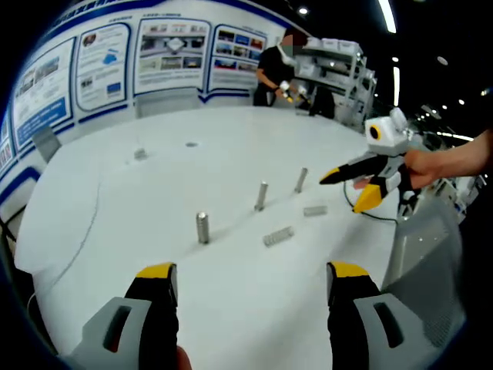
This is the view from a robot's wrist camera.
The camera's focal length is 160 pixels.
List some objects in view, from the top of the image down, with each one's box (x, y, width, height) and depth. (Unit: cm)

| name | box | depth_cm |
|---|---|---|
| blue white poster board | [207, 25, 60, 67] | 179.0 |
| white storage box | [299, 64, 21, 15] | 202.1 |
| metal bolt | [294, 167, 14, 26] | 32.6 |
| metal bolt | [254, 182, 14, 29] | 29.0 |
| metal spring | [304, 206, 23, 11] | 30.1 |
| metal bolt | [196, 212, 14, 32] | 19.3 |
| metal spring | [263, 227, 31, 20] | 24.9 |

